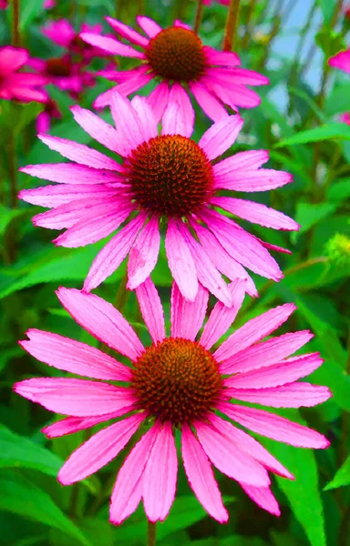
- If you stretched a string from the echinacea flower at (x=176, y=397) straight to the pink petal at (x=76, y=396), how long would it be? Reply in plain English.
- My estimate is 42 mm.
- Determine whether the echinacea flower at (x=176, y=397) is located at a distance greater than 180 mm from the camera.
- Yes.
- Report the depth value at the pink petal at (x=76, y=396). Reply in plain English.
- About 330 mm.
